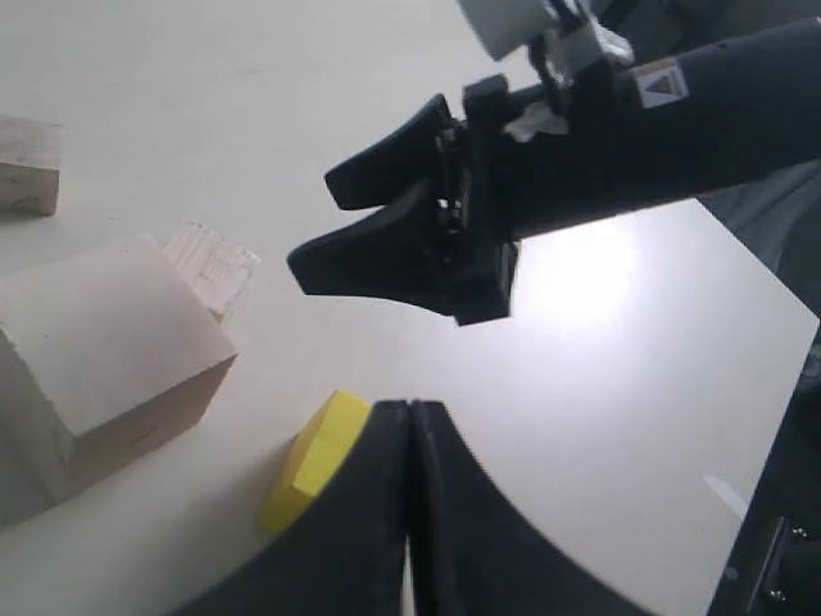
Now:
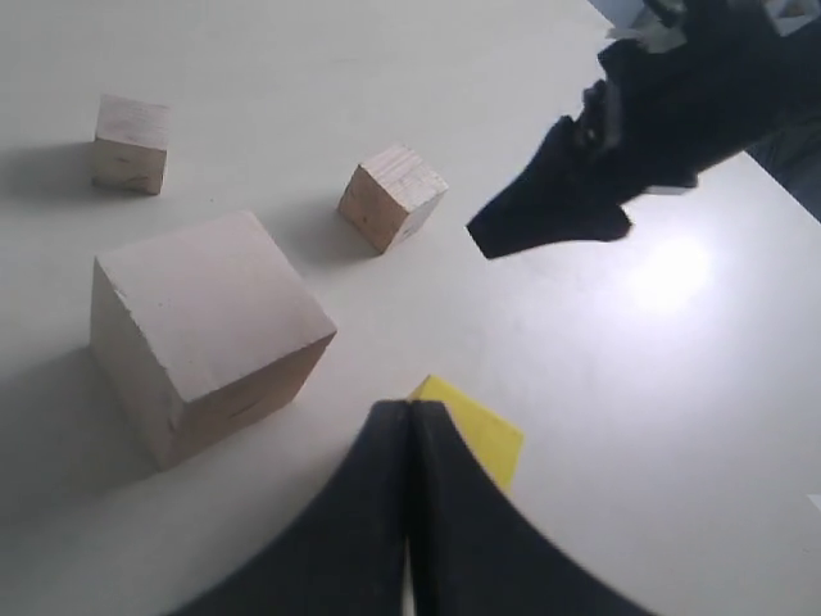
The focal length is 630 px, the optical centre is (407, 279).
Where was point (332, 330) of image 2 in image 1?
[233, 352]
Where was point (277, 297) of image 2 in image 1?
[175, 321]
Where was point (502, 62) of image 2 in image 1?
[414, 73]
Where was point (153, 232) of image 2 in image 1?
[47, 255]
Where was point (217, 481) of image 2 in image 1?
[118, 511]
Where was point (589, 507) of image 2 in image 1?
hidden
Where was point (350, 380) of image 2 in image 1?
[260, 398]
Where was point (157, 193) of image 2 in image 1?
[51, 213]
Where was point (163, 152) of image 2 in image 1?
[56, 172]
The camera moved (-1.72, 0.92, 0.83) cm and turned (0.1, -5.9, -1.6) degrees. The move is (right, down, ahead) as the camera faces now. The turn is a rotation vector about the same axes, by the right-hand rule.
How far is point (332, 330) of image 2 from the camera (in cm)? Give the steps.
Same point in image 1: (233, 352)
Lens distortion: small
With the camera's turn undone = (233, 352) rotated by (-0.1, 5.9, 1.6) degrees = (299, 348)
Disparity in x = 299 − 332 = -33 px
Pixels from centre = 299 − 407 = -108 px
Depth = (focal length × move right − pixels from centre × move ahead) / disparity = (630 × (-1.72) − (-108) × 0.83) / (-33) = (-1083.6 − (-89.64)) / (-33) = -993.96 / (-33) = 30.1 cm
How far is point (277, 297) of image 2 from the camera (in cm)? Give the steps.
Same point in image 1: (175, 321)
Lens distortion: small
With the camera's turn undone = (175, 321) rotated by (-0.1, 5.9, 1.6) degrees = (245, 315)
Disparity in x = 245 − 277 = -32 px
Pixels from centre = 245 − 407 = -162 px
Depth = (focal length × move right − pixels from centre × move ahead) / disparity = (630 × (-1.72) − (-162) × 0.83) / (-32) = (-1083.6 − (-134.46)) / (-32) = -949.14 / (-32) = 29.7 cm
